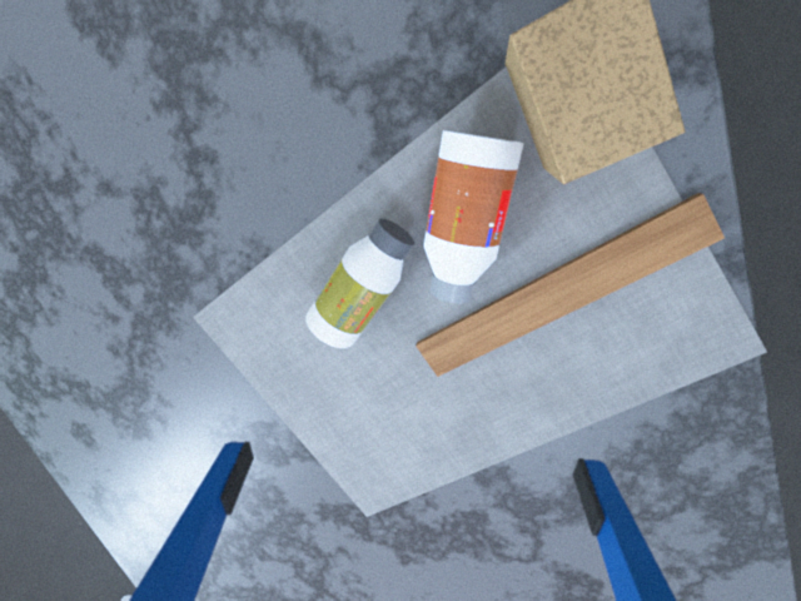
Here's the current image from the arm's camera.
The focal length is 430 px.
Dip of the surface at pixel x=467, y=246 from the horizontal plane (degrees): 11
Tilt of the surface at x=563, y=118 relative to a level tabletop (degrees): 0
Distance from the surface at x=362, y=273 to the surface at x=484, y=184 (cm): 9.9
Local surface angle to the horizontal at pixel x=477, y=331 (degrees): 0
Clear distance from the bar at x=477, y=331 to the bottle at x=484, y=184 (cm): 2.1
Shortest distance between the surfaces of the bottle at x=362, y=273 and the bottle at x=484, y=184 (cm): 0.8
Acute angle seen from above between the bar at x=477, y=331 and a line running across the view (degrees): 35
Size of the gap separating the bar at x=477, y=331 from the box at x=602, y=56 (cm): 5.7
